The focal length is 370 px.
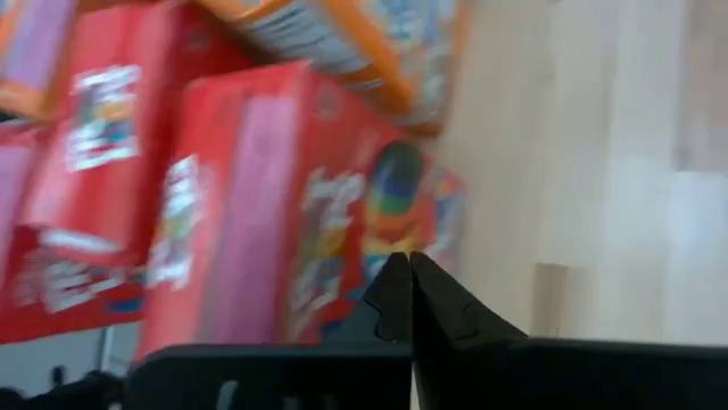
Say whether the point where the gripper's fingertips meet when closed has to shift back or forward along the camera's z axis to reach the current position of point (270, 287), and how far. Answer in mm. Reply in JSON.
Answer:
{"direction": "back", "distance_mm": 31}

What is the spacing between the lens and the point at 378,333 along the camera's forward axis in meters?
0.061

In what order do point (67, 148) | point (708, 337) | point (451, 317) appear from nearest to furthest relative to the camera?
1. point (451, 317)
2. point (67, 148)
3. point (708, 337)

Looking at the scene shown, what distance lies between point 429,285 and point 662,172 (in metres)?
0.279

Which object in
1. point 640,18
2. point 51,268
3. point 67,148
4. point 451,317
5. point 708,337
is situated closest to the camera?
point 451,317

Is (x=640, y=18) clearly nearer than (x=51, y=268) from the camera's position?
No

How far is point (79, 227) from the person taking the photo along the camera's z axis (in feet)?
0.312

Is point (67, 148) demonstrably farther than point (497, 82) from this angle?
No

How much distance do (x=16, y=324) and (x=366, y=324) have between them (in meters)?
0.131

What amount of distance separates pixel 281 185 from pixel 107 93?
0.060 metres

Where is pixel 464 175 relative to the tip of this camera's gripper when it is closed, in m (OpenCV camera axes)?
(0.076, -0.046, 0.219)

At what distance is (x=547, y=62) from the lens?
1.035ft

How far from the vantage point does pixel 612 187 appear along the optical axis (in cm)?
28.0

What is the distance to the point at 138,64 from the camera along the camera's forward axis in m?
0.098

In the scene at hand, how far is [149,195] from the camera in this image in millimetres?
99

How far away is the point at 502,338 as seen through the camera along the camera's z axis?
6.0 centimetres

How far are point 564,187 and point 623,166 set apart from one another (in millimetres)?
43

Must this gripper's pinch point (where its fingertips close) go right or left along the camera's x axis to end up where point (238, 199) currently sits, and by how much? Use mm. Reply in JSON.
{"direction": "left", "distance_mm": 39}

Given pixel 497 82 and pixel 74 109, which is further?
pixel 497 82

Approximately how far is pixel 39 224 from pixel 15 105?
49 millimetres

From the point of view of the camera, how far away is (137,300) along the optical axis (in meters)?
0.160

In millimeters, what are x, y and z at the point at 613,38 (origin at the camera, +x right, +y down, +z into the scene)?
(200, -137, 297)

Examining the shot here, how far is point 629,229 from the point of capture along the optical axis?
0.889ft

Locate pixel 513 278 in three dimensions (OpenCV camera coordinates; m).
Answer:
(0.118, 0.058, 0.297)

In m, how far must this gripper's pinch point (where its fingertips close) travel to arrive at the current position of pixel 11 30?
0.147

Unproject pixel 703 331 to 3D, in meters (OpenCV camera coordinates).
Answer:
(0.225, 0.084, 0.245)
